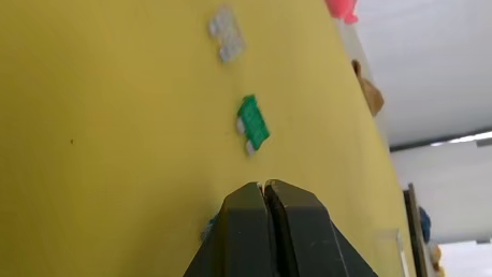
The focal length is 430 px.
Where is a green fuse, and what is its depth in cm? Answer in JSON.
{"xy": [250, 122], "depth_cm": 16.7}
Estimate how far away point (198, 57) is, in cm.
14.5
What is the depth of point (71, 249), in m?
0.078
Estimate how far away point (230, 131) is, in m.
0.156
